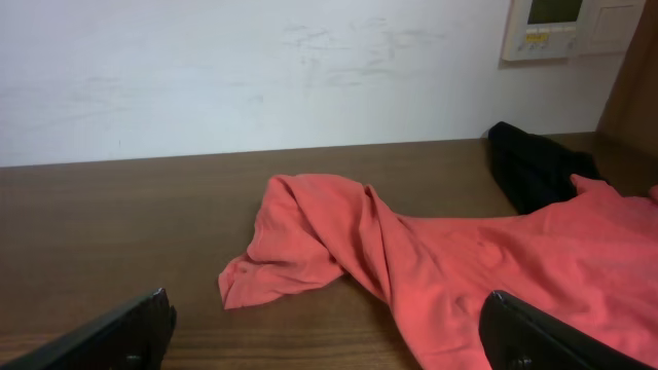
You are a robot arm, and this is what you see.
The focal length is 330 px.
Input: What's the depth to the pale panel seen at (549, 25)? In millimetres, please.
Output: 532 mm
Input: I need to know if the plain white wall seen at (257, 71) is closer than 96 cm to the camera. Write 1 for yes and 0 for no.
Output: 1
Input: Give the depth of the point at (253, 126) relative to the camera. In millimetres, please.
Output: 606 mm
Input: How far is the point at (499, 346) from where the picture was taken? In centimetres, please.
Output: 8.6 cm
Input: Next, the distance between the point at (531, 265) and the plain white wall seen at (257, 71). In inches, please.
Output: 18.7 in
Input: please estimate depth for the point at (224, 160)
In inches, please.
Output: 23.5 in
